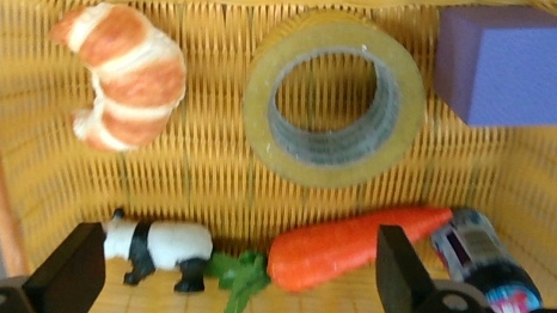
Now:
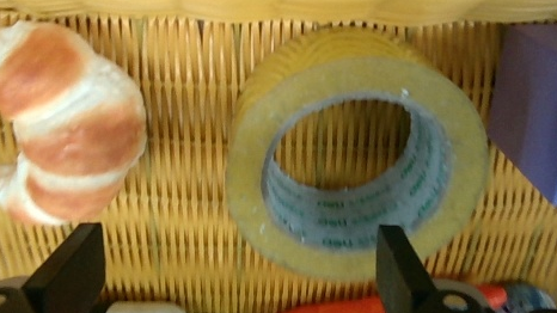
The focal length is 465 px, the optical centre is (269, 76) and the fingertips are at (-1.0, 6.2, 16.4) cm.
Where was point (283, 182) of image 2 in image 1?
[284, 124]
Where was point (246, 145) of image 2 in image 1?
[257, 85]
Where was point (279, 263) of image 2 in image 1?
[280, 174]
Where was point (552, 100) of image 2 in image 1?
[466, 55]
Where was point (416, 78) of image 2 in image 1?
[372, 38]
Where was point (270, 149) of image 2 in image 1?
[274, 89]
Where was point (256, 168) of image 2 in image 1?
[264, 102]
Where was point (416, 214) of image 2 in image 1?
[377, 139]
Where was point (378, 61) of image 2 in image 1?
[346, 26]
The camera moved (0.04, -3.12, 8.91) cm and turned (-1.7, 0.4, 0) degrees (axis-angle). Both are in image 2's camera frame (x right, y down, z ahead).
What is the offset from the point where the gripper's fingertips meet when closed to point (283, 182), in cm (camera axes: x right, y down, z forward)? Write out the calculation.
Same point in image 1: (284, 124)
Lens distortion: small
Corrected for the turn = (284, 124) rotated by (1.7, -0.4, 0) degrees = (281, 110)
Shift in y = 110 - 182 = -72 px
Pixels from centre = 110 - 76 = 34 px
Depth = (focal length · move down - pixels from centre · move ahead) / shift = (465 · (-3.12) - 34 · 8.91) / (-72) = (-1450.8 - 302.94) / (-72) = -1753.74 / (-72) = 24.4 cm
Right of the camera = (x - centre x) · depth / focal length = (283 - 269) · 24.4 / 465 = 0.7 cm
Down from the camera = (y - centre y) · depth / focal length = (182 - 76) · 24.4 / 465 = 5.6 cm
Offset = (right, down, depth) - fingertips = (0.7, 5.6, 24.4) - (-1.0, 6.2, 16.4) = (1.7, -0.6, 8.0) cm
Between the fingers? no
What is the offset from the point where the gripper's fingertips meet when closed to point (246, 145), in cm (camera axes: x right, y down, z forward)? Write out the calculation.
Same point in image 1: (257, 85)
Lens distortion: small
Corrected for the turn = (257, 85) rotated by (1.7, -0.4, 0) degrees = (254, 71)
Shift in y = 71 - 145 = -74 px
Pixels from centre = 71 - 76 = -5 px
Depth = (focal length · move down - pixels from centre · move ahead) / shift = (465 · (-3.12) - (-5) · 8.91) / (-74) = (-1450.8 - (-44.55)) / (-74) = -1406.25 / (-74) = 19.0 cm
Right of the camera = (x - centre x) · depth / focal length = (246 - 269) · 19.0 / 465 = -0.9 cm
Down from the camera = (y - centre y) · depth / focal length = (145 - 76) · 19.0 / 465 = 2.8 cm
Offset = (right, down, depth) - fingertips = (-0.9, 2.8, 19.0) - (-1.0, 6.2, 16.4) = (0.1, -3.4, 2.6) cm
Between the fingers? no
